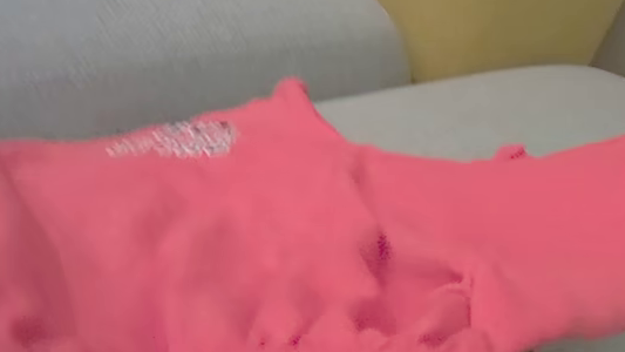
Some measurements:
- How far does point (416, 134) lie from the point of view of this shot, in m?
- approximately 0.42 meters
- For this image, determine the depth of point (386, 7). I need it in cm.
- approximately 66 centimeters
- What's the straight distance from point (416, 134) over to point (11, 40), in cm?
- approximately 27 centimeters
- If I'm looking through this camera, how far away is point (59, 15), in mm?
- approximately 478 millimeters
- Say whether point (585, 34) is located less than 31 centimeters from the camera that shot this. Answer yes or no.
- no
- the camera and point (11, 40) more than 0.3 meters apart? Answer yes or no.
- yes
